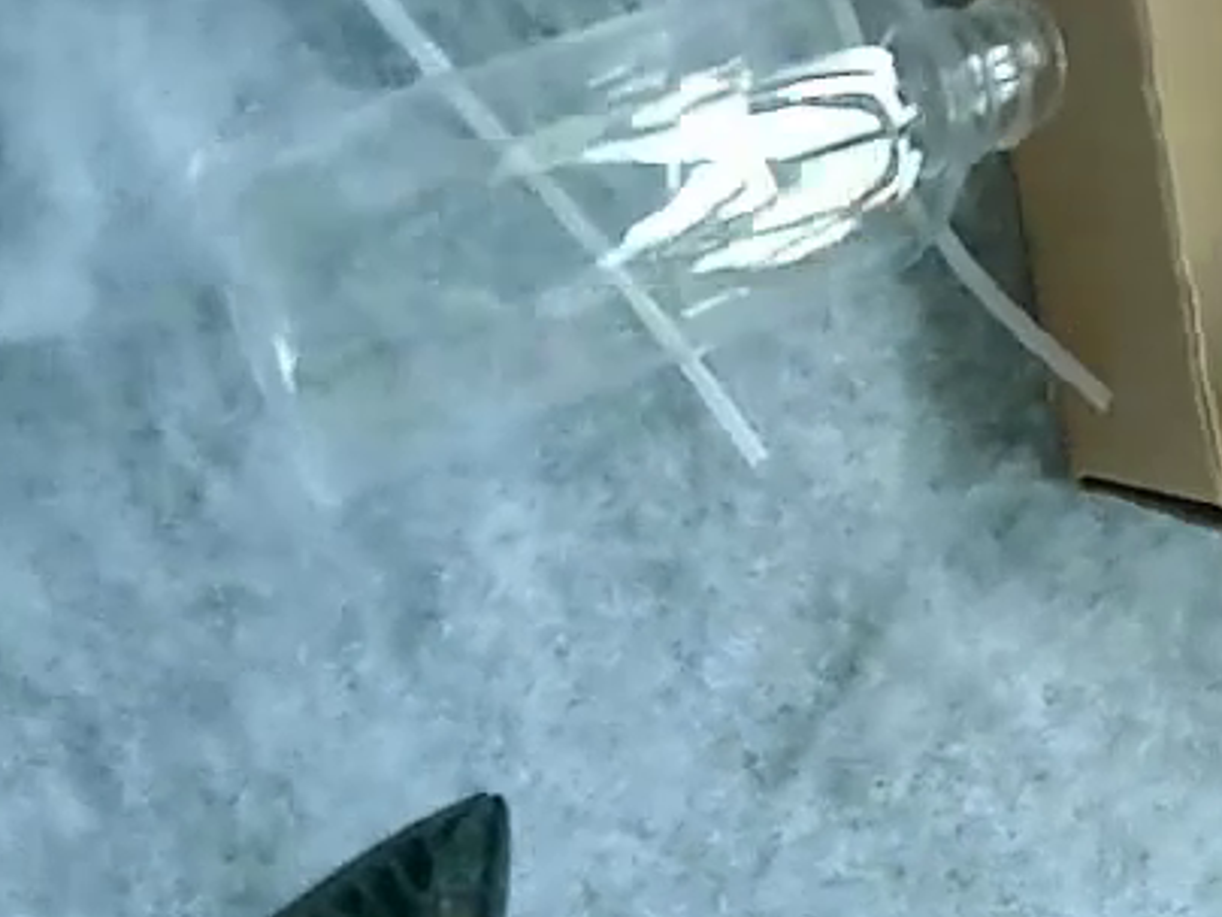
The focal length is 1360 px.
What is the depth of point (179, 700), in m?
0.19
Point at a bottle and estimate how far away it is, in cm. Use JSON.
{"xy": [709, 152], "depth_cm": 19.6}
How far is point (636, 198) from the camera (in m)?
0.19
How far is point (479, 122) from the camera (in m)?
0.19
